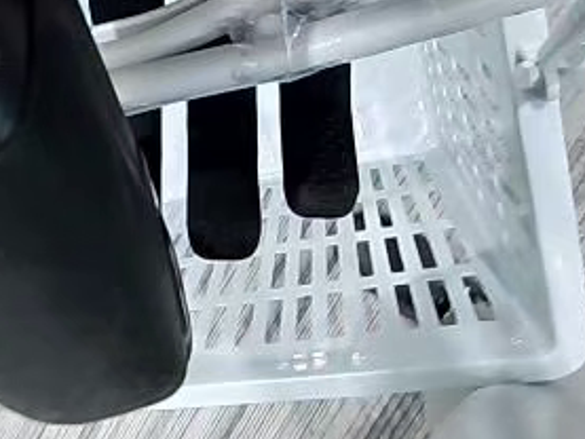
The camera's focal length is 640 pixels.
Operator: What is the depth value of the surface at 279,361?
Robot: Approximately 30.8 cm.
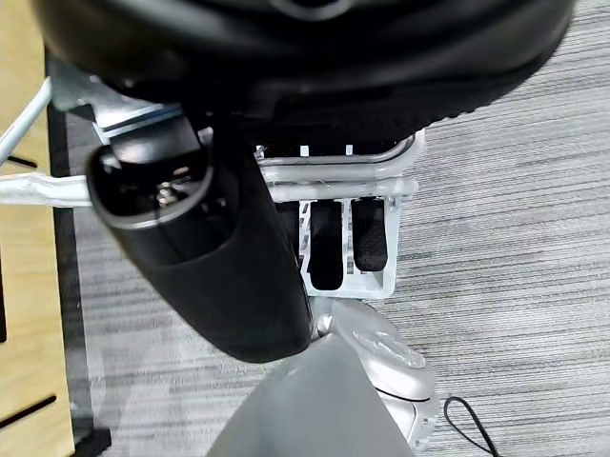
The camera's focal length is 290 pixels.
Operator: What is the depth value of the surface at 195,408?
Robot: Approximately 60.5 cm.
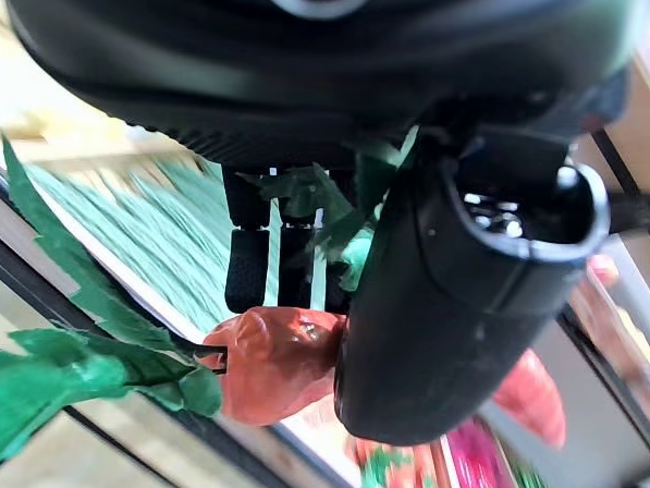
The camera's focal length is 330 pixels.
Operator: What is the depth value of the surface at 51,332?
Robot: Approximately 9.7 cm.
